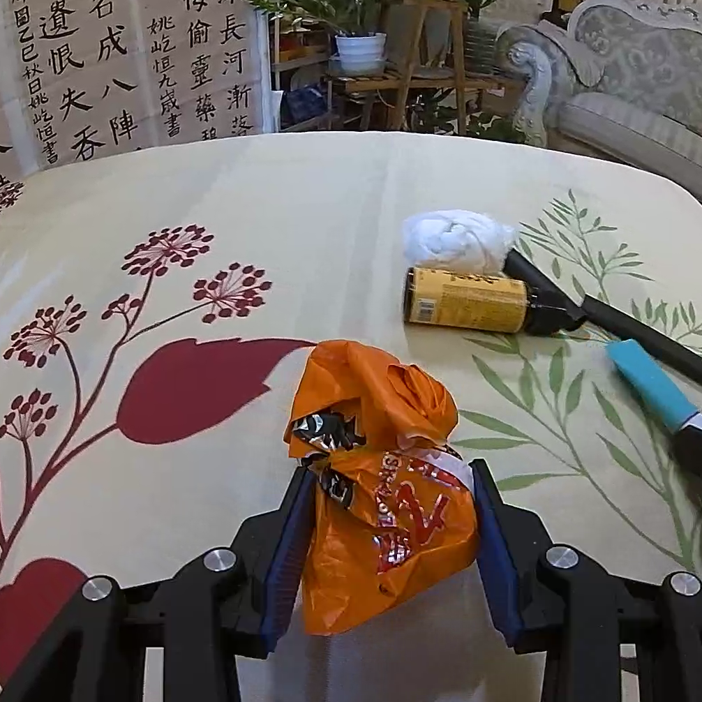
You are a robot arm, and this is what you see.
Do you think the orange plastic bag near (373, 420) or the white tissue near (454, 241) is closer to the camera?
It's the orange plastic bag.
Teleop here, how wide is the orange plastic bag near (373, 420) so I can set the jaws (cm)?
It measures about 3.8 cm.
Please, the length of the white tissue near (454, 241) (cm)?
Probably 4.9 cm.
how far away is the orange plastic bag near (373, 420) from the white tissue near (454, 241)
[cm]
My estimate is 10.3 cm.
